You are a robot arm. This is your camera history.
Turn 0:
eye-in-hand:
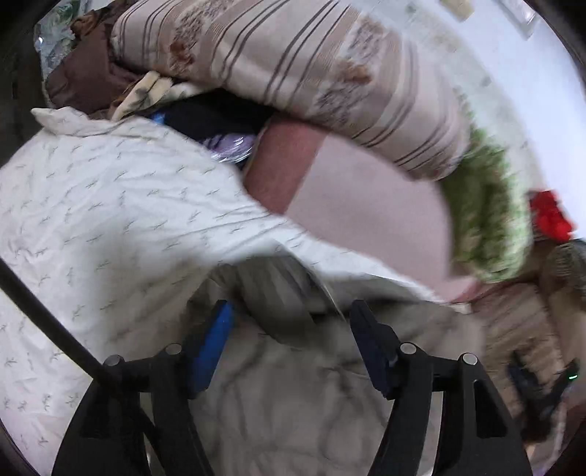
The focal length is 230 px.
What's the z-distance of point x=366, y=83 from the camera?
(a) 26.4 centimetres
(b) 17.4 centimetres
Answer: a
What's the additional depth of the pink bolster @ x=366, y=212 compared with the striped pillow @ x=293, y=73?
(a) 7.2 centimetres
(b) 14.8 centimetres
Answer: b
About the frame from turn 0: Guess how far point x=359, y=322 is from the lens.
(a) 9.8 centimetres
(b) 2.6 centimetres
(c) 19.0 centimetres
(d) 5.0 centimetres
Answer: a
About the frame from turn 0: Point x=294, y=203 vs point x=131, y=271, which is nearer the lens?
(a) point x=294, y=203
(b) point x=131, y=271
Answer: b
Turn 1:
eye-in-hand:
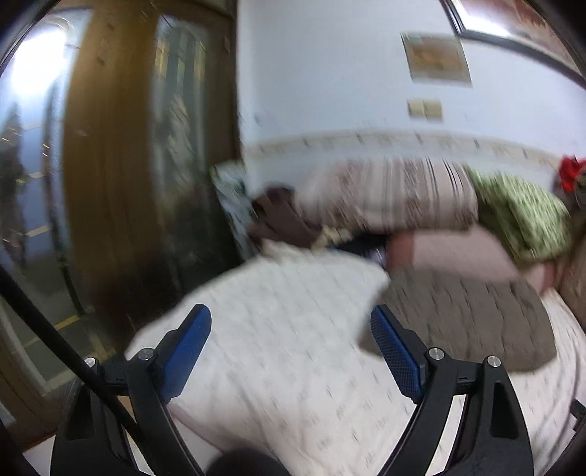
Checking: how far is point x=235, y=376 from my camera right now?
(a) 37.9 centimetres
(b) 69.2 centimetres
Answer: a
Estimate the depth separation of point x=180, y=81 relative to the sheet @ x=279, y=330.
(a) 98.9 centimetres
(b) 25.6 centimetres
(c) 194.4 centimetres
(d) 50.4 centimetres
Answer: b
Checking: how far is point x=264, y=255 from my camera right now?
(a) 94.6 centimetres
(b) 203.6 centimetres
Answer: a
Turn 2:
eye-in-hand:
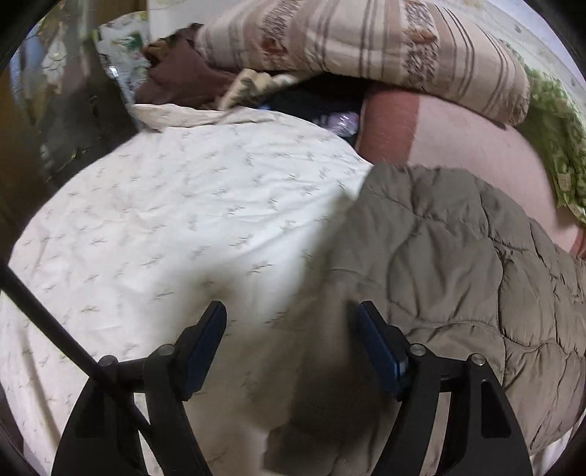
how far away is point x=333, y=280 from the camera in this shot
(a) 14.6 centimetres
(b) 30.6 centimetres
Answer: a
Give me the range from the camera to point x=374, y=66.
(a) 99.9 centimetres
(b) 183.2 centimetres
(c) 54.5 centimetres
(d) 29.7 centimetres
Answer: d
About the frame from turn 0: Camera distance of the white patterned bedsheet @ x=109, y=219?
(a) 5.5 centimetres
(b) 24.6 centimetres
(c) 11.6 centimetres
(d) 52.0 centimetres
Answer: b
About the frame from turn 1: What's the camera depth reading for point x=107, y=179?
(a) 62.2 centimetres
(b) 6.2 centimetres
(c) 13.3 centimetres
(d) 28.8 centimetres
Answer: a
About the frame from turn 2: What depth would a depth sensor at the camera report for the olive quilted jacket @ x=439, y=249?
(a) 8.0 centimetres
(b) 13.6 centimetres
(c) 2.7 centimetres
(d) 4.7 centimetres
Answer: b
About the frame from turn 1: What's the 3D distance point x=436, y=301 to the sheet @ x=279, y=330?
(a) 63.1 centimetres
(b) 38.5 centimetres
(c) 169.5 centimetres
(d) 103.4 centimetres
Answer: b
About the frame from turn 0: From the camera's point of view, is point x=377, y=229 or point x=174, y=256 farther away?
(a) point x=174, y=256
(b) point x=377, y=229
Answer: b
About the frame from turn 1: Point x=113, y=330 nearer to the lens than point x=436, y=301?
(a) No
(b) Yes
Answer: a
